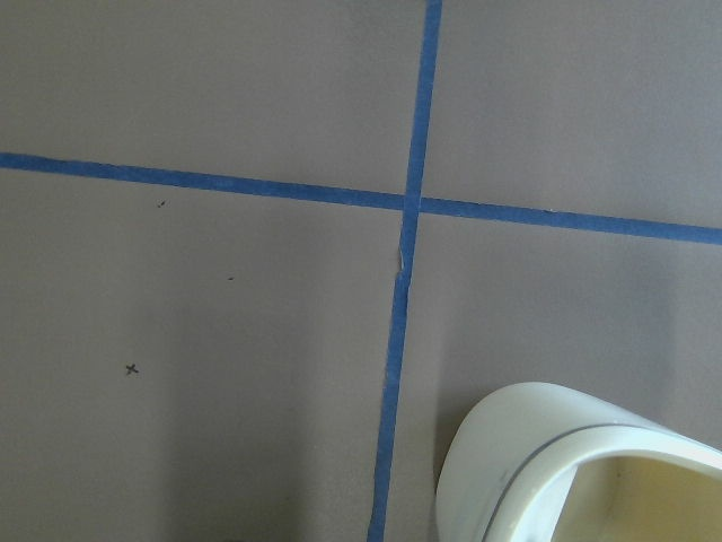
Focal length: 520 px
pixel 76,242 depth value	33 cm
pixel 208,453 depth value	33 cm
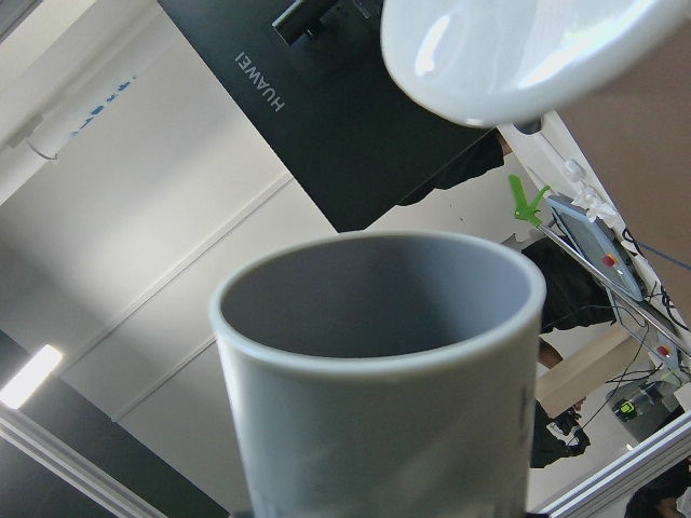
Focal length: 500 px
pixel 658,69 depth value	44 cm
pixel 424,33 depth value	11 cm
